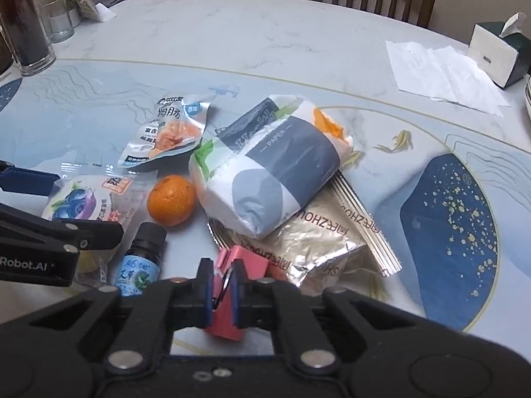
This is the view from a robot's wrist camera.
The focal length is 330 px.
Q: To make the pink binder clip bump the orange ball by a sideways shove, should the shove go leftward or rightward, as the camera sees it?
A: leftward
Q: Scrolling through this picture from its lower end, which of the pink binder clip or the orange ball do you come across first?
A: the pink binder clip
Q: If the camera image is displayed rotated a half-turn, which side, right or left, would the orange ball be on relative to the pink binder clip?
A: right
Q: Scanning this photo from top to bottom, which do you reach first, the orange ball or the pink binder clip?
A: the orange ball
